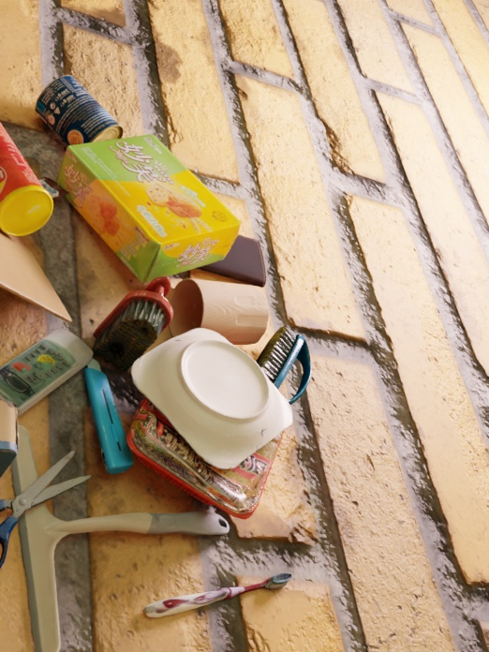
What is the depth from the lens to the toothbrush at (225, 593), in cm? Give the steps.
Edge pixels: (144, 612), (291, 579)
Physical size parallel to the image plane ≈ 15.9 cm
Apparent size = √((291 - 144)² + (612 - 579)²) = 151 px
Focal length ≈ 860 px
Distance from the camera = focal length × physical size / apparent size = 860 × 15.9 / 151 = 90.6 cm
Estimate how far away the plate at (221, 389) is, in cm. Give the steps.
Edge pixels: (165, 340), (262, 447)
Physical size parallel to the image plane ≈ 16.0 cm
Apparent size = √((262 - 165)² + (447 - 340)²) = 144 px
Distance from the camera = focal length × physical size / apparent size = 860 × 16.0 / 144 = 95.6 cm
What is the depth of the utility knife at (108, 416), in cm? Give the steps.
Edge pixels: (90, 362), (122, 473)
Physical size parallel to the image plane ≈ 13.0 cm
Apparent size = √((122 - 90)² + (473 - 362)²) = 116 px
Distance from the camera = focal length × physical size / apparent size = 860 × 13.0 / 116 = 96.4 cm
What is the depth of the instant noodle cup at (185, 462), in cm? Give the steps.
Edge pixels: (127, 434), (268, 475)
Physical size parallel to the image plane ≈ 16.8 cm
Apparent size = √((268 - 127)² + (475 - 434)²) = 147 px
Distance from the camera = focal length × physical size / apparent size = 860 × 16.8 / 147 = 98.3 cm
